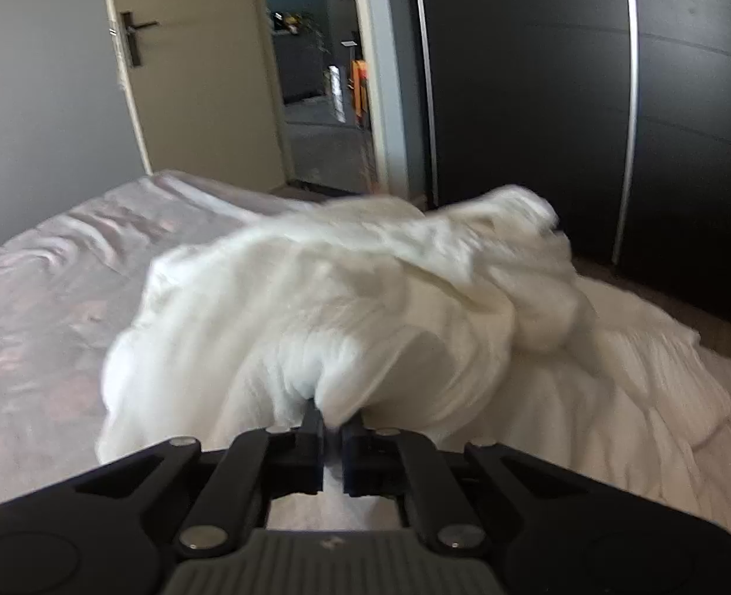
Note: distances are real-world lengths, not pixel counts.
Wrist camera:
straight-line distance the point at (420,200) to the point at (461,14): 2.6 ft.
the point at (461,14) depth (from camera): 4.1 ft.
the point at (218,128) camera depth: 6.3 ft.
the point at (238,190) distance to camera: 2.9 ft.
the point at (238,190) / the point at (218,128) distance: 4.1 ft.
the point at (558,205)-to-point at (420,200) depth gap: 1.5 ft.
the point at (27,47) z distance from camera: 3.9 ft.
